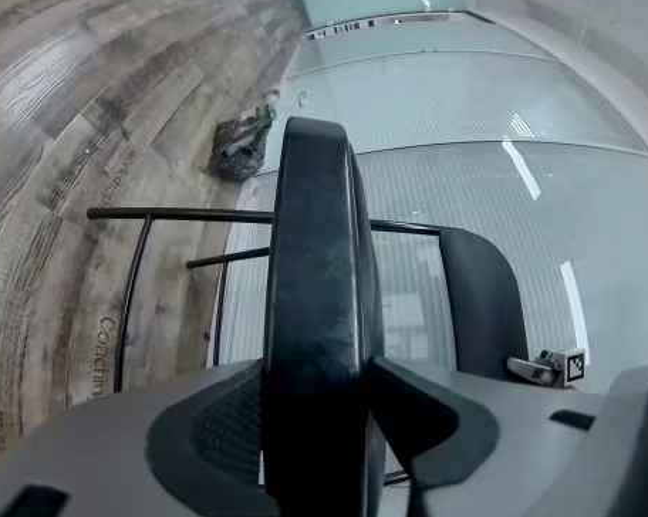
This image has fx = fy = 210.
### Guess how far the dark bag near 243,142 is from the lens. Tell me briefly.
I'd say 0.790 m.

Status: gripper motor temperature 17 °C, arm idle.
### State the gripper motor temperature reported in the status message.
The gripper motor temperature is 17 °C.

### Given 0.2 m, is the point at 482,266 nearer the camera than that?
No.

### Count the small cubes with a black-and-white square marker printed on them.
There is one such cube.

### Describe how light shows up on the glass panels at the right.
Bright white streaks of light are reflected on the glass panels.

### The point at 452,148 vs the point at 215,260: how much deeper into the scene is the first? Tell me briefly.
0.128 m farther.

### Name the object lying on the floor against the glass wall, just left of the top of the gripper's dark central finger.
It is a dark, crumpled plastic bag.

